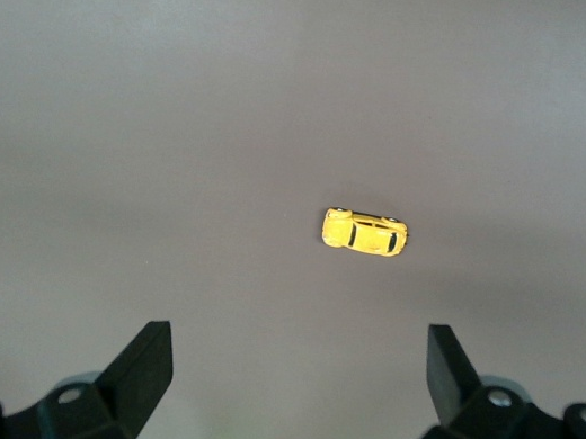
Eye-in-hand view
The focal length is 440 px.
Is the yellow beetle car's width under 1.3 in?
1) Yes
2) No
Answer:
2
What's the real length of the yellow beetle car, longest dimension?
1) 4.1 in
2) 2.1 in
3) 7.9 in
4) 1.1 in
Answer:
1
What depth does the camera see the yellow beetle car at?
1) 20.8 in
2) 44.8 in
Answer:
1
